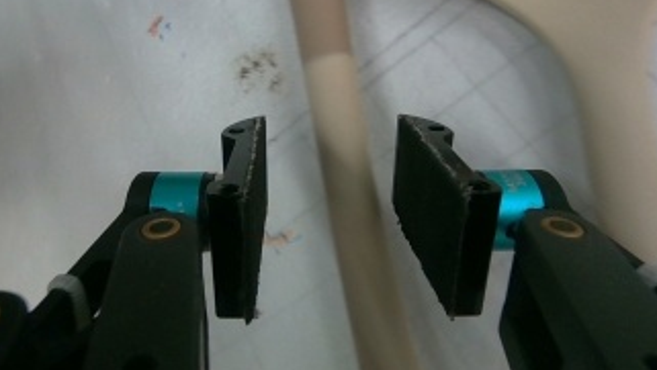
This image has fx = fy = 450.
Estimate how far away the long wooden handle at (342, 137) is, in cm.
11.0
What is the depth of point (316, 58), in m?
0.118
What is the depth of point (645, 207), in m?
0.091
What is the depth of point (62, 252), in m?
0.171
